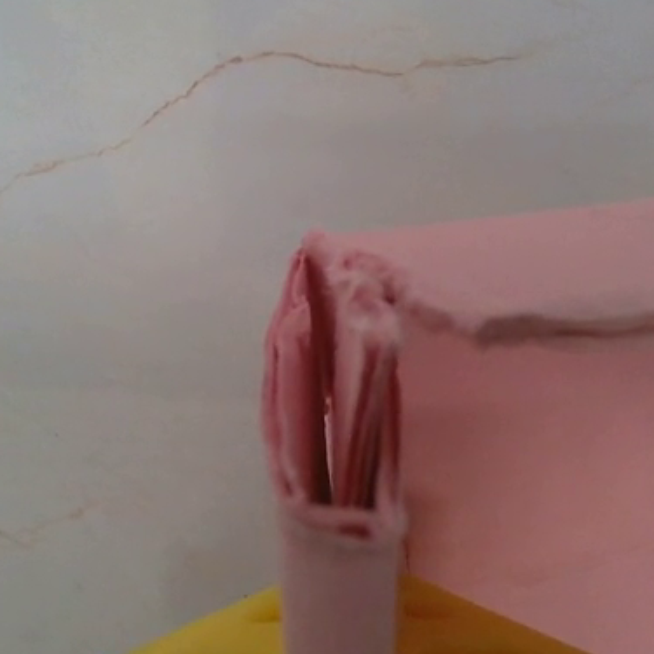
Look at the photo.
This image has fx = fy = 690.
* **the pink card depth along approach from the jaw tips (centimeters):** 3.8
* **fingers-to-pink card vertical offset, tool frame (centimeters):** 1.1 up
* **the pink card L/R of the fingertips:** right
